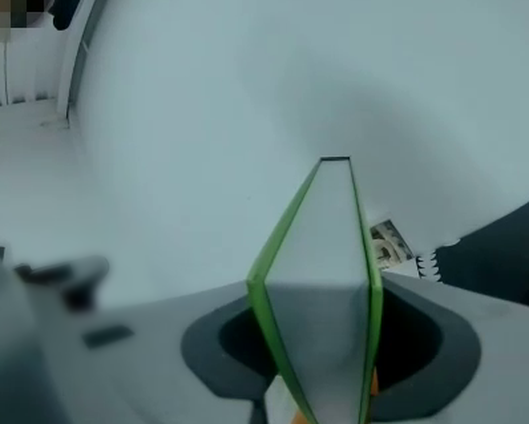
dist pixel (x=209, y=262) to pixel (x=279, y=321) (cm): 88.6
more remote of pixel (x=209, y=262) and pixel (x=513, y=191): pixel (x=209, y=262)
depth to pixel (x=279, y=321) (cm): 8.4
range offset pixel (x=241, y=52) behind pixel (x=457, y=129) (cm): 21.2
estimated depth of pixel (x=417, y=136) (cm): 30.9
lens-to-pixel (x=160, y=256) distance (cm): 120.3
